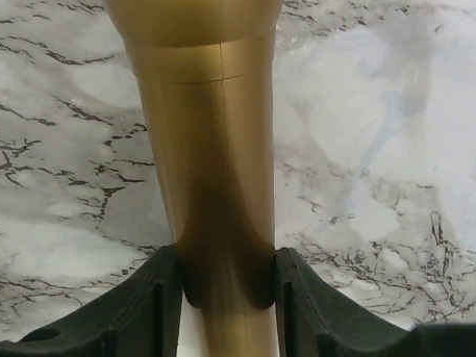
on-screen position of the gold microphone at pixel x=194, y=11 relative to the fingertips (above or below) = above
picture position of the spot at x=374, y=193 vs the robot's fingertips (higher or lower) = higher
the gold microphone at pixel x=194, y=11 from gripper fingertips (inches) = 4
